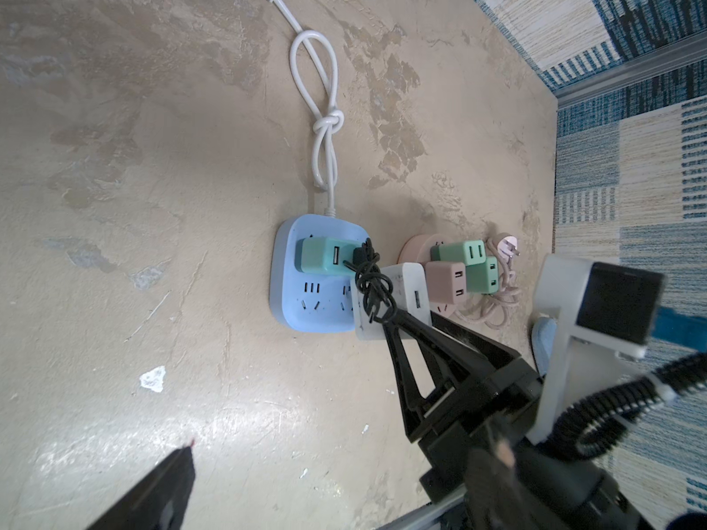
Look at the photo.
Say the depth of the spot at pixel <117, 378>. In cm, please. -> 19.8
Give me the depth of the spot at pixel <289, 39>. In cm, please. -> 26.2
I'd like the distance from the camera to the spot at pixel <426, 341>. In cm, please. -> 21.2
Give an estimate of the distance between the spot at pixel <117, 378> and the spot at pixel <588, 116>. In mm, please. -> 946
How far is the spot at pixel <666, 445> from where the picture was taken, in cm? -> 59.0
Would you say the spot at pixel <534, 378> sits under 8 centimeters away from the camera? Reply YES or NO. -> NO
